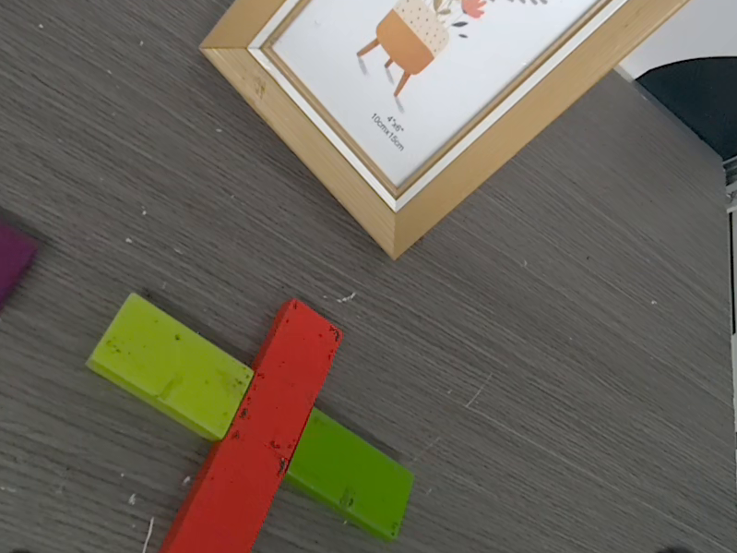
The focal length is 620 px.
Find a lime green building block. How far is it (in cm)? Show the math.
Location: (148, 356)
Endpoints: (108, 328), (237, 406)
Size in pixels = sqrt((237 - 108)^2 + (406 - 328)^2) = 151 px
Physical size ≈ 5.8 cm
Distance = focal length * physical size / size in pixels = 620 * 5.8 / 151 = 23.8 cm
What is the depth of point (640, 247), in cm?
46.7
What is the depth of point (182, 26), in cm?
31.8
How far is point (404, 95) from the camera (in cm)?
30.3
